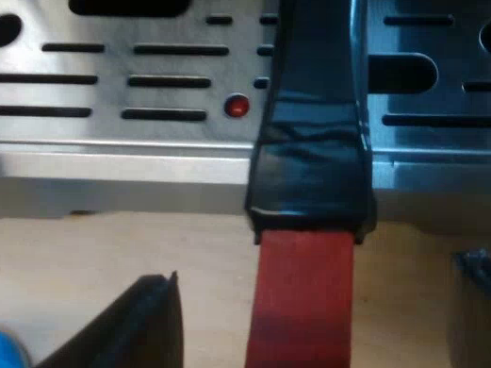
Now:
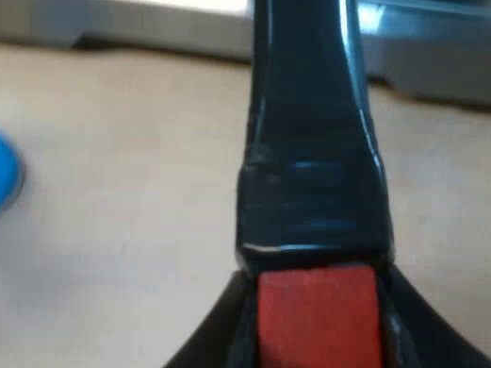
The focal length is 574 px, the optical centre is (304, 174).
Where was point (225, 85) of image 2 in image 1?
[233, 233]
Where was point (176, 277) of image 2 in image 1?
out of view
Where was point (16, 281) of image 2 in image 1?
out of view
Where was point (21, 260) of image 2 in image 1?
out of view
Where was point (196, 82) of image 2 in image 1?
[201, 234]
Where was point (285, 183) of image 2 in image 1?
moved
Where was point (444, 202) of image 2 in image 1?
out of view
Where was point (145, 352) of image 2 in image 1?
out of view
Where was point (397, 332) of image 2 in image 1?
on the gripper
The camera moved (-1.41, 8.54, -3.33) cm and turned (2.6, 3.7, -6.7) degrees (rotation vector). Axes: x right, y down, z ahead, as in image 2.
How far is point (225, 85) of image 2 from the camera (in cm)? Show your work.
Same point in image 1: (233, 233)
Lens distortion: small
Without the rotation = (233, 233) rotated by (-2.6, -3.7, 6.7) degrees = (187, 249)
Parallax in y = 249 - 85 = 164 px
Pixels from centre = 249 - 174 = 75 px
Depth = (focal length * move down - pixels from centre * move ahead) / parallax = (574 * 8.54 - 75 * (-3.33)) / 164 = (4901.96 - (-249.75)) / 164 = 5151.71 / 164 = 31.4 cm
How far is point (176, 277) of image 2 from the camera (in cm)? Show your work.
Same point in image 1: out of view, so can't triangulate
Depth ~ 27.1 cm
